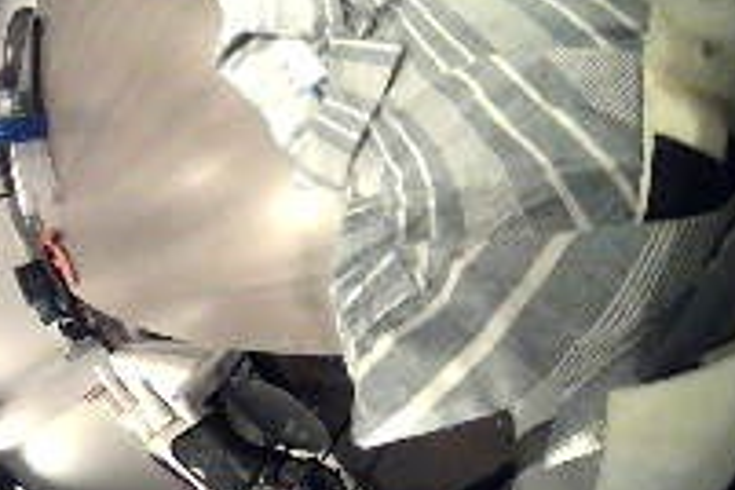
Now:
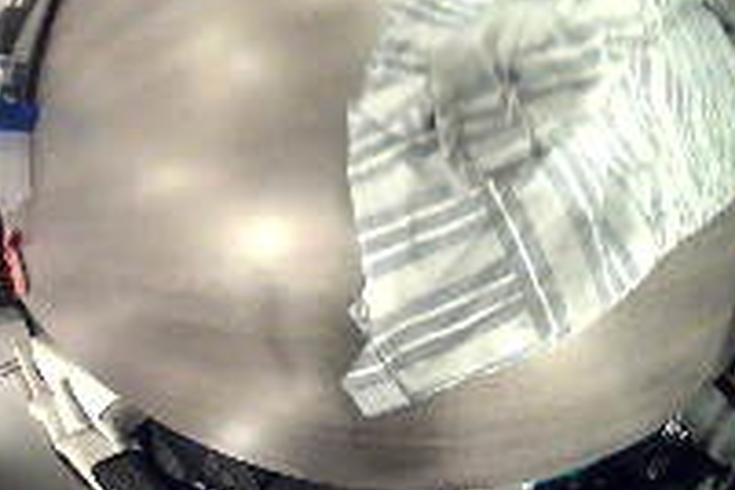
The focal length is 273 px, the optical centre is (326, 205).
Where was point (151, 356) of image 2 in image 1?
[156, 259]
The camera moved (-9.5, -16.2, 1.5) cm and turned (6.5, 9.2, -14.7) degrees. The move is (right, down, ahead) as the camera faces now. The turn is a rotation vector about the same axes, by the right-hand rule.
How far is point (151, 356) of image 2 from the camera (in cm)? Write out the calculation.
Same point in image 1: (156, 259)
Lens distortion: too large to triangulate
Depth ≈ 30.7 cm
